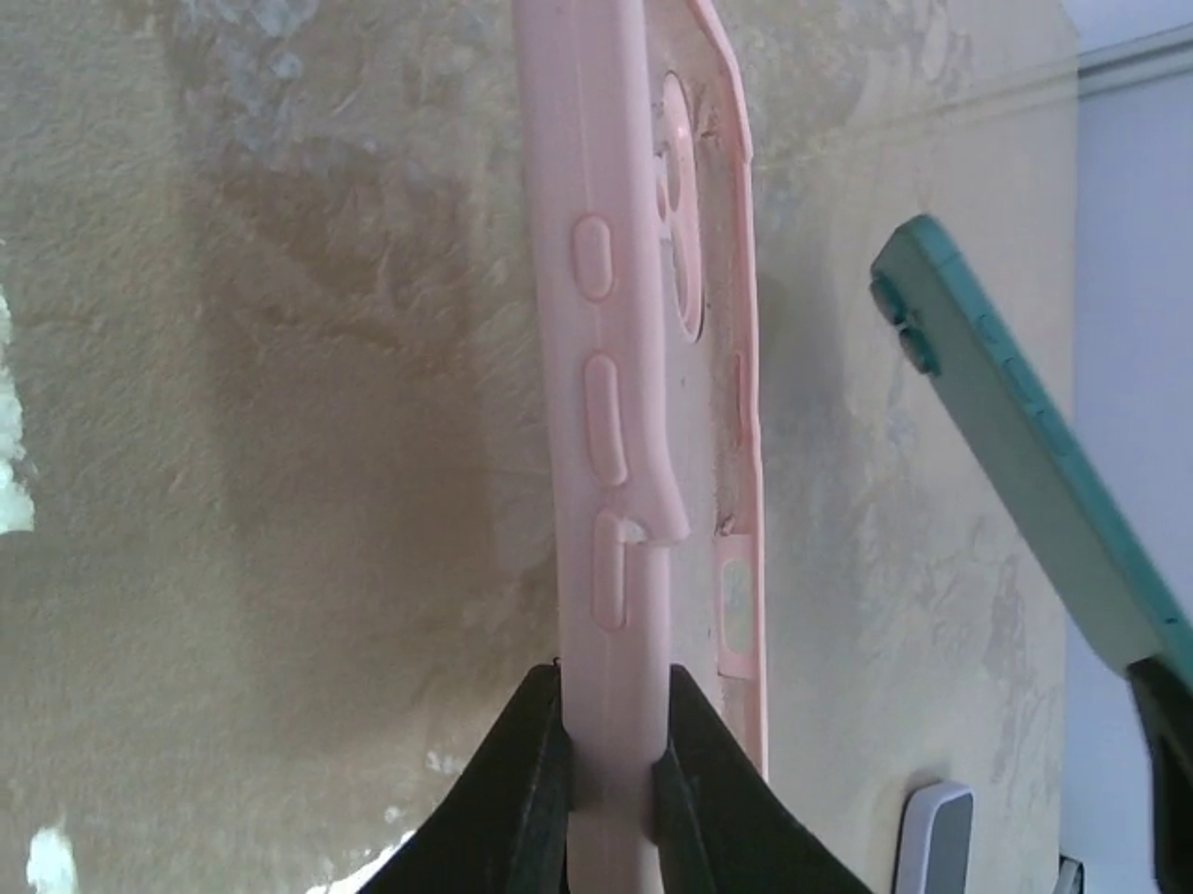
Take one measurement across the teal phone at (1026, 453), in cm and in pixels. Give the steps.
True size ≈ 12.0 cm
Edge pixels: (891, 236), (1152, 655)
Size in pixels = √((1152 - 891)² + (655 - 236)²) = 494 px
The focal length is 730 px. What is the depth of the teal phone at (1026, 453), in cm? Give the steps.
Depth = focal length · true size / size in pixels = 730 · 12.0 / 494 = 17.7 cm
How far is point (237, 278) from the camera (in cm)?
10.8
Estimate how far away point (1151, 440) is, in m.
0.612
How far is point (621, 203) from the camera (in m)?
0.066
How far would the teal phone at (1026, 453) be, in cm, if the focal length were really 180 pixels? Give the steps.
Depth = focal length · true size / size in pixels = 180 · 12.0 / 494 = 4.4 cm
